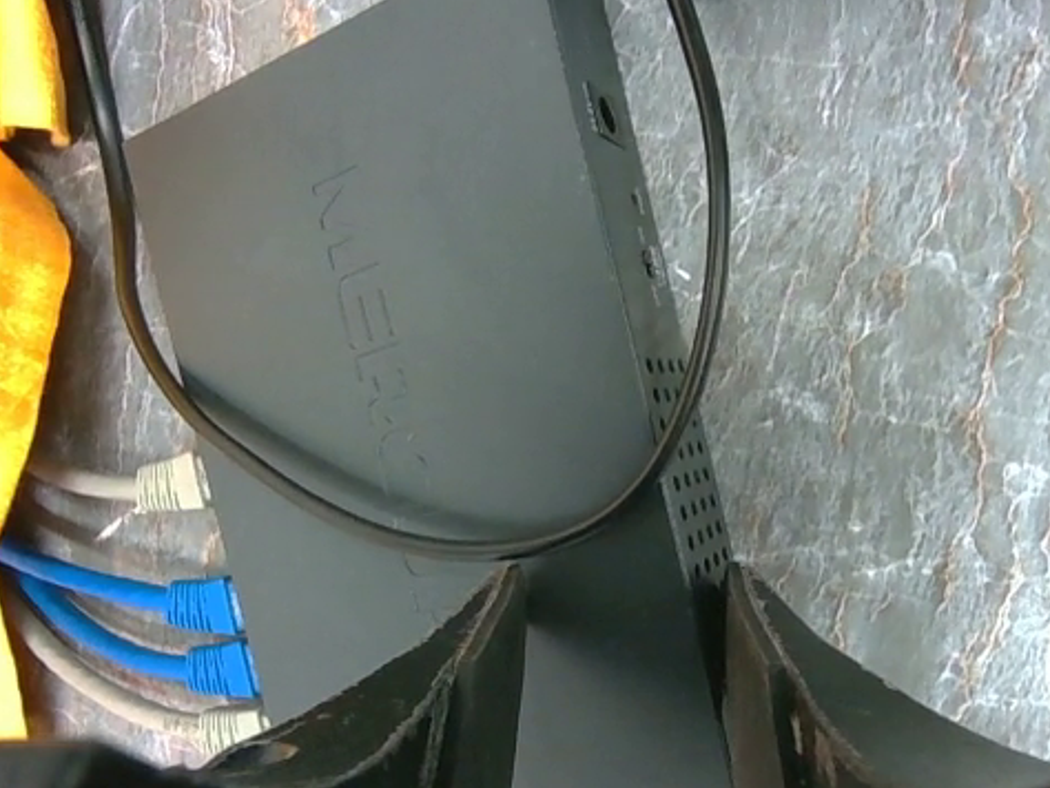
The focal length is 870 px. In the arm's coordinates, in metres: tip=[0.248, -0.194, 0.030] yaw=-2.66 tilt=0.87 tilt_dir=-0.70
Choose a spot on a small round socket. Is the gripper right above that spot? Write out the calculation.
Small round socket: pixel (603, 111)
Spot straight below the gripper: (625, 590)
Error right in the picture ≈ -0.006 m
Error up in the picture ≈ 0.082 m
Picture right, in the arm's axes = (cos(yaw), sin(yaw)) = (cos(-2.66), sin(-2.66)) = (-0.886, -0.463)
Picture up, in the arm's axes = (-sin(yaw), cos(yaw)) = (0.463, -0.886)
Move = error right × picture right + error up × picture up = -0.006 × (-0.886, -0.463) + 0.082 × (0.463, -0.886) = (0.043, -0.070) m
Target = tip + move = (0.248, -0.194) + (0.043, -0.070) = (0.291, -0.264) m
Length of the move = √(0.043² + (-0.070)²) = 0.082 m
Lined up (within 0.02 m)? 0.082 ≥ 0.02, so no
